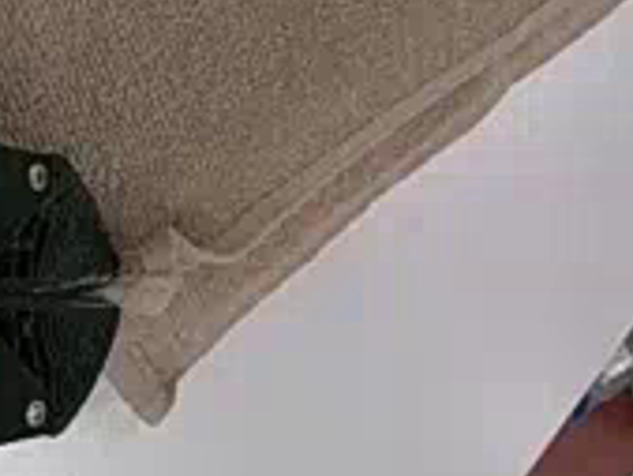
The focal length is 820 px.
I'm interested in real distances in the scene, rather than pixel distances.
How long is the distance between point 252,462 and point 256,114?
133 millimetres

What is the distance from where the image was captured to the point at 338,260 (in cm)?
30.5

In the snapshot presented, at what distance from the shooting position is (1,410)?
0.174m

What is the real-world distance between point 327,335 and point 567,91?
16.1 cm

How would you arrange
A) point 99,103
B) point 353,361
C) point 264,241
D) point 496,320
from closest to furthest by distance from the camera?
point 99,103 < point 264,241 < point 353,361 < point 496,320

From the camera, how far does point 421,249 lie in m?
0.333

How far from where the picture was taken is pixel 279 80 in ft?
0.859

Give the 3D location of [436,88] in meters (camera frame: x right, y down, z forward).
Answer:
(0.045, -0.055, 0.302)

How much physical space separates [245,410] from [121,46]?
0.444ft

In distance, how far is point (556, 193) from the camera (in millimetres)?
386

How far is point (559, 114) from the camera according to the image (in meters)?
0.368

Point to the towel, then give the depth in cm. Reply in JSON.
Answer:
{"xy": [297, 28], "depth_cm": 26.1}

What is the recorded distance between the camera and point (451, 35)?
0.994ft

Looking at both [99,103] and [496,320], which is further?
[496,320]

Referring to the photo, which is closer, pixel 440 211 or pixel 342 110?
pixel 342 110

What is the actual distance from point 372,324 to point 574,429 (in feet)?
7.326

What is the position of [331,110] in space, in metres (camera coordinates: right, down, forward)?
(0.006, -0.042, 0.277)

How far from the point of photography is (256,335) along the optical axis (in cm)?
28.8
